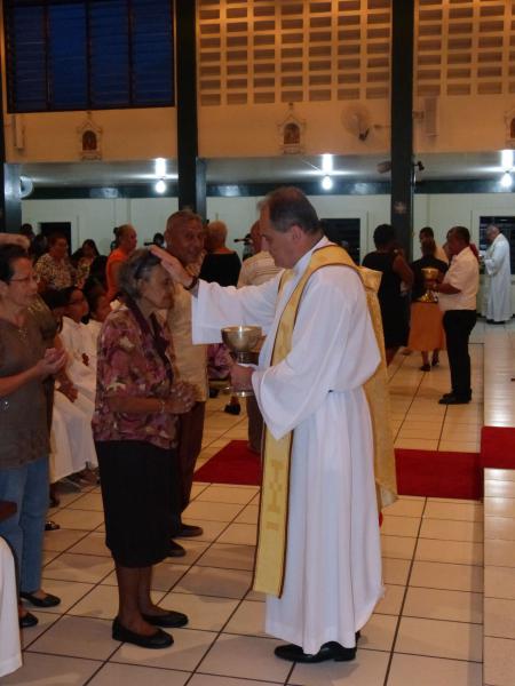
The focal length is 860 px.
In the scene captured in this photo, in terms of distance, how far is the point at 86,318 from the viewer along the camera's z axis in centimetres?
604

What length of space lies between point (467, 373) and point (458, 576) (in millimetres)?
4180

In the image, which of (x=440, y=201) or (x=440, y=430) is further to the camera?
(x=440, y=201)

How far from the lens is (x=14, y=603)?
258 cm

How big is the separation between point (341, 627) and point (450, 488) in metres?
2.42

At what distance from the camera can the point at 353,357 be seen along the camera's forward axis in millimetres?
2932

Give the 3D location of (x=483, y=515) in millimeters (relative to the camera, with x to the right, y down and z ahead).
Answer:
(1216, 926, 4613)

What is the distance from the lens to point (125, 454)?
314cm

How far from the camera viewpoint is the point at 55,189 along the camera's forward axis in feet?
59.1

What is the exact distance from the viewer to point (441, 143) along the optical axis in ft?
33.4

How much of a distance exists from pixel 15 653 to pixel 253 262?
351cm

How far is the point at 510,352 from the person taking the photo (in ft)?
33.6

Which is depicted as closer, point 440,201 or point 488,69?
point 488,69

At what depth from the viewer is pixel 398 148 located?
33.3 ft

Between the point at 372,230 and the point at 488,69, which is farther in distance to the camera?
the point at 372,230

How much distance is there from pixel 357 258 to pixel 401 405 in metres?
9.41

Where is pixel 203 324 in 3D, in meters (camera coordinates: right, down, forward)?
(-0.22, -0.08, 3.52)

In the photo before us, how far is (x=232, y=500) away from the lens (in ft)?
16.7

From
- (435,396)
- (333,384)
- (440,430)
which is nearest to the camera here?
(333,384)

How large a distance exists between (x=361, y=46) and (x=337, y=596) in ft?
28.0

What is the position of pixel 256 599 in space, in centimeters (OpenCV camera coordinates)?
(0, 111, 371)

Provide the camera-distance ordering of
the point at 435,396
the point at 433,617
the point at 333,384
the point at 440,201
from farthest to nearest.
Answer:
the point at 440,201 → the point at 435,396 → the point at 433,617 → the point at 333,384

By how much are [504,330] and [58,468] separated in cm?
1023
